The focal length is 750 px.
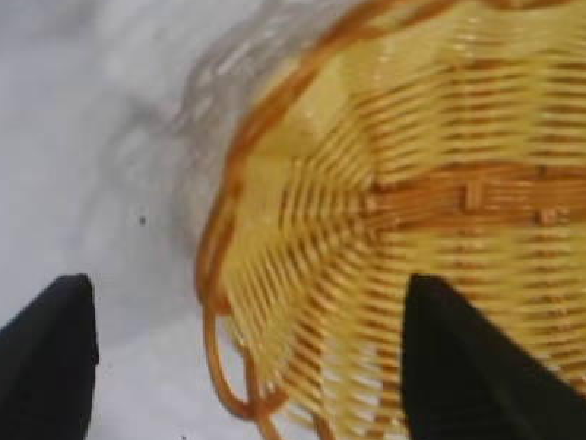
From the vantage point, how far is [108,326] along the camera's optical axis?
0.210m

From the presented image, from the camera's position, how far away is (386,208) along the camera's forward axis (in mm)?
184

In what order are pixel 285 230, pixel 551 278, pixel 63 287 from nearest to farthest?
pixel 63 287 < pixel 285 230 < pixel 551 278

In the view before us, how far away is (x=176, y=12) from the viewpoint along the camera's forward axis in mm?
187

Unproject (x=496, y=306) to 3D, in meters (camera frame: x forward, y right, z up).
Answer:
(0.197, 0.051, -0.022)

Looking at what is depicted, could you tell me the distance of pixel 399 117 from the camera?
0.175 m

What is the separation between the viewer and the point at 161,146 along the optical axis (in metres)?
0.197

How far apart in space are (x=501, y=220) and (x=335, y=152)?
50 mm

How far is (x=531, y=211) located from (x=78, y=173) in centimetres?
11.7

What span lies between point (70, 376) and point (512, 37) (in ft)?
0.392

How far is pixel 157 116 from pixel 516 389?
0.422 feet

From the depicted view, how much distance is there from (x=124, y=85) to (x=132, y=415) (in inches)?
3.76

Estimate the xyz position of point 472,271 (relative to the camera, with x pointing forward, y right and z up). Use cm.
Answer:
(19.4, 4.5, -1.3)

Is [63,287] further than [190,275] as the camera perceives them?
No

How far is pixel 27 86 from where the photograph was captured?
184 millimetres

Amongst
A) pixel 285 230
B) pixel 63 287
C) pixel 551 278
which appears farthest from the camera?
pixel 551 278

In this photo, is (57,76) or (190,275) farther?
(190,275)

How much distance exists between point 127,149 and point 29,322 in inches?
3.92

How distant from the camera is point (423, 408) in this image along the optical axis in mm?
118

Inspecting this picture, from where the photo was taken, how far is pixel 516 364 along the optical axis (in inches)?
3.80

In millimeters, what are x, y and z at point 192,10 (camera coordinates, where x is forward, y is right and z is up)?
(188, -26, 53)

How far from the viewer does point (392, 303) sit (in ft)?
0.628

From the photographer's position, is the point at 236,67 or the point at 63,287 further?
the point at 236,67
